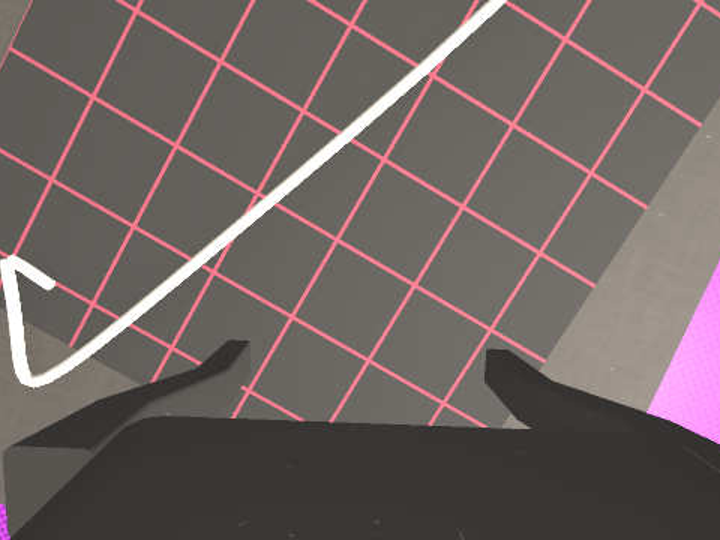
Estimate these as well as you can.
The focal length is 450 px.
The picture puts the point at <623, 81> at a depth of 217 millimeters.
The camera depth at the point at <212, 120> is 209 millimeters.
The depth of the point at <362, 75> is 210 millimeters.
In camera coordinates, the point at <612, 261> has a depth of 227 millimeters.
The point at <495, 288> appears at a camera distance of 225 millimeters.
